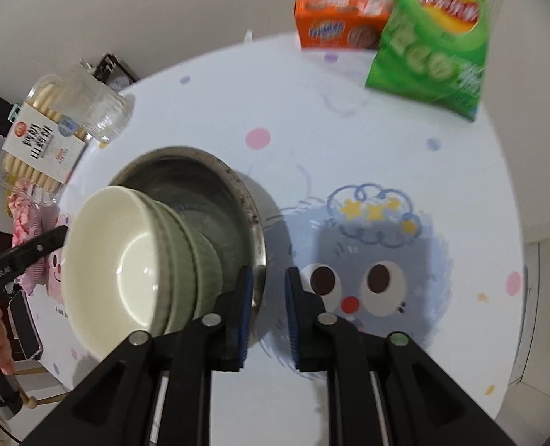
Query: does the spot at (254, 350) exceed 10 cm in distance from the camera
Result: Yes.
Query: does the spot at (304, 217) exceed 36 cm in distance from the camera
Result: No.
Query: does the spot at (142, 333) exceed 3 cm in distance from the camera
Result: Yes.
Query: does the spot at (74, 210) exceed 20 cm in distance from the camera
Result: Yes.
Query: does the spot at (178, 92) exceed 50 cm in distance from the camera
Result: No.
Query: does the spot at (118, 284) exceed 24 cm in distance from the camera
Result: No.
